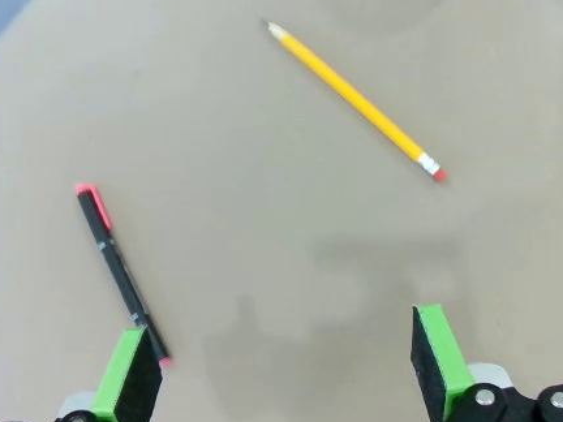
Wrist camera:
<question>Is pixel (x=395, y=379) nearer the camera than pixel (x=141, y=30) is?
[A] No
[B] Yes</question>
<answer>B</answer>
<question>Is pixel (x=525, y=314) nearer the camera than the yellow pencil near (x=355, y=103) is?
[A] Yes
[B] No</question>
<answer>A</answer>
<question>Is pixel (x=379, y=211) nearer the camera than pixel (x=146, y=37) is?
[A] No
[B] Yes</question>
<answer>B</answer>
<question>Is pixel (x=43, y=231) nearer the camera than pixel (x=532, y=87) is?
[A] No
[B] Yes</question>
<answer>A</answer>
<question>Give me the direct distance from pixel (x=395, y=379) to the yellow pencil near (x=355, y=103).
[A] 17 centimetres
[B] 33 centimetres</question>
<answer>A</answer>
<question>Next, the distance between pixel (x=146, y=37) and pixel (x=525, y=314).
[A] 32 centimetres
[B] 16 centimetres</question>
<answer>A</answer>
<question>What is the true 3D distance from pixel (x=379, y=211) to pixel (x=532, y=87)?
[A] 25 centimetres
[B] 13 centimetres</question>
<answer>B</answer>
